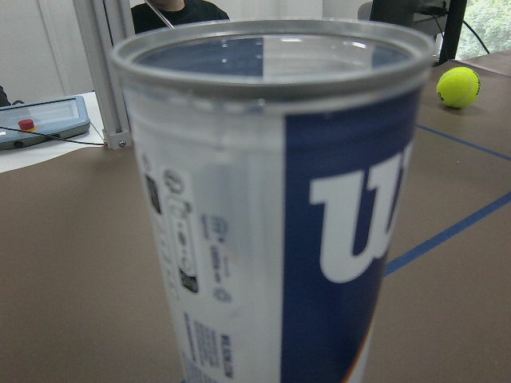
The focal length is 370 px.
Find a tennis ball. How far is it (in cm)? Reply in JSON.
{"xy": [458, 87], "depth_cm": 62.0}
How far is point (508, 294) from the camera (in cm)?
29.4
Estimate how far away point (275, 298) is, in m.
0.09
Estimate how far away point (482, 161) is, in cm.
48.2
